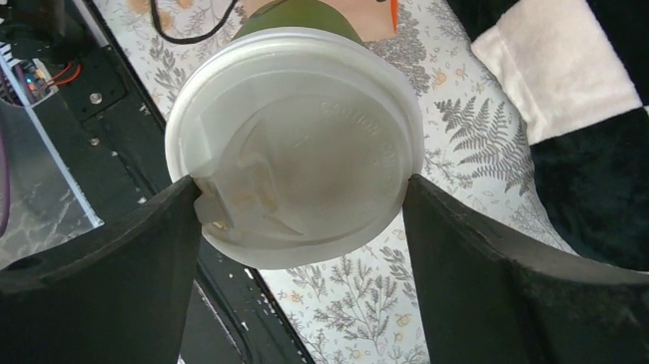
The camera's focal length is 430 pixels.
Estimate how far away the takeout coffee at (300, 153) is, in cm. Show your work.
Actual span ≈ 8.3 cm
Endpoints: (208, 60), (380, 233)
Span in pixels = √((380 − 208)² + (233 − 60)²) = 244 px
Depth = focal length × actual span / span in pixels = 430 × 8.3 / 244 = 14.6 cm
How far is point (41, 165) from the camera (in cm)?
52.8
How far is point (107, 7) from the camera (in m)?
0.56
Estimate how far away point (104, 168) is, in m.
0.53
